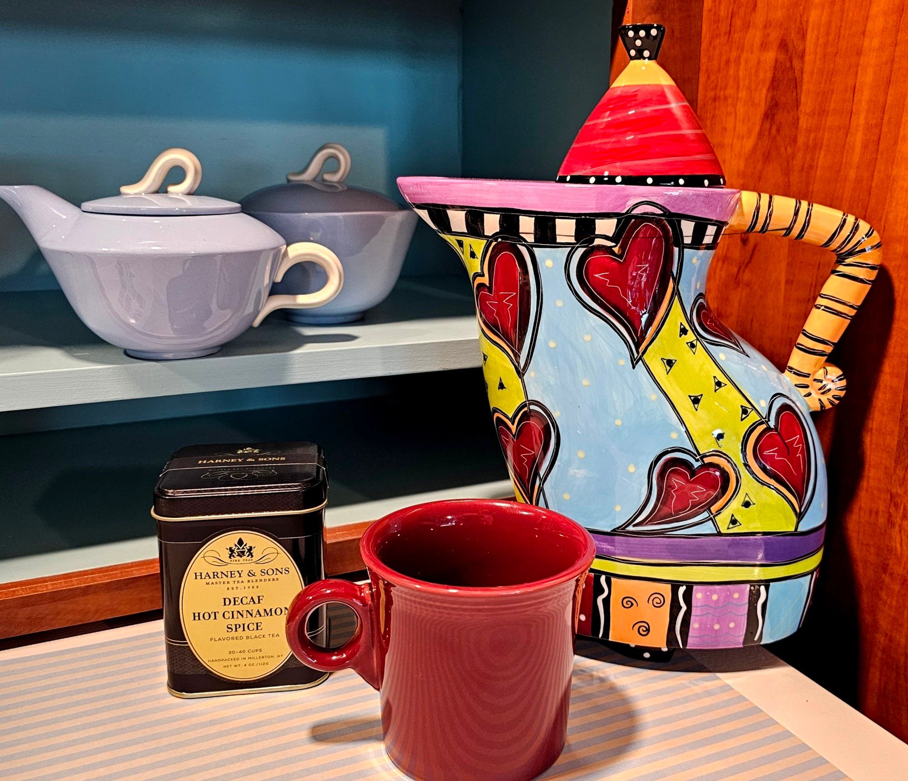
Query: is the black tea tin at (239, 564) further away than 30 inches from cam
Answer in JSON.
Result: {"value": false}
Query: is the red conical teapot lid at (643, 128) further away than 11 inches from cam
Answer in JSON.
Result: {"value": true}
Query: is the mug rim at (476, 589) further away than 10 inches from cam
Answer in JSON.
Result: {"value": true}
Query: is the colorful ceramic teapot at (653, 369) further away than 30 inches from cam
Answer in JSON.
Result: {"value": false}
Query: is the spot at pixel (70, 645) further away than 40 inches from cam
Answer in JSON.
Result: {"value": false}
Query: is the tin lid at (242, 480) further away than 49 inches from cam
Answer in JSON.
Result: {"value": false}
